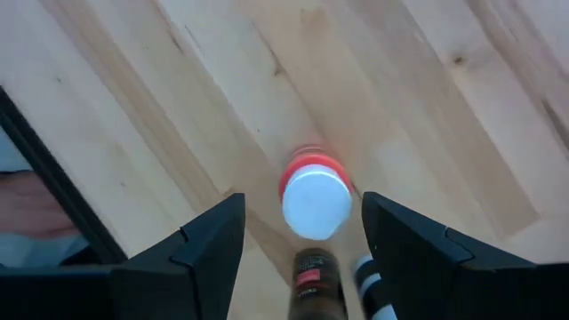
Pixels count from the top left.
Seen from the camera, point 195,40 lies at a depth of 20cm.
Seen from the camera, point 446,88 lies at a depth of 19cm.
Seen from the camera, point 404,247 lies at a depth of 8cm.
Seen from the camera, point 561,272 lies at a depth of 4cm.
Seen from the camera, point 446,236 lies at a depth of 7cm.
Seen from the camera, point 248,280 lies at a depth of 23cm.
